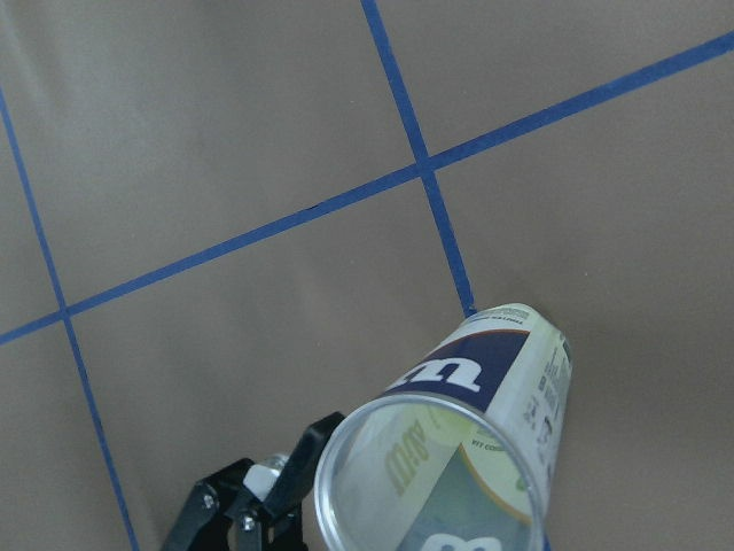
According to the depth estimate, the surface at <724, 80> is 303 millimetres from the camera.
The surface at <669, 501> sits 333 millimetres from the camera.
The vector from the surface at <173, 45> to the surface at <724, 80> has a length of 403 millimetres.
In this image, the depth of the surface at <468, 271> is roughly 369 millimetres.
